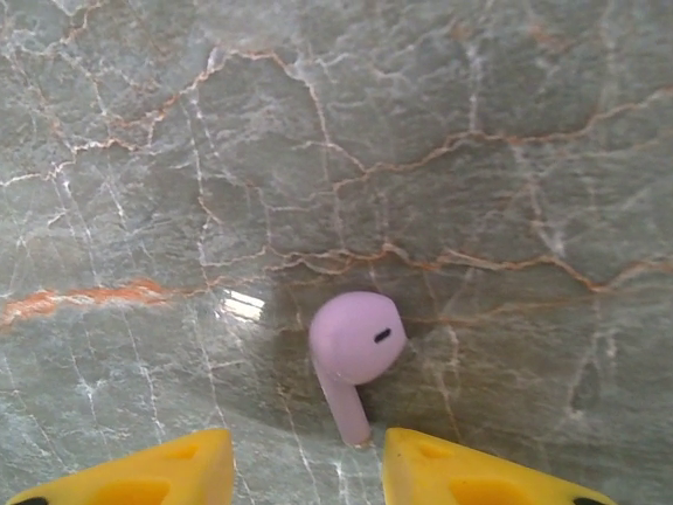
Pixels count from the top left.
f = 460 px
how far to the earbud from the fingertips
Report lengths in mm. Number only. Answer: 33
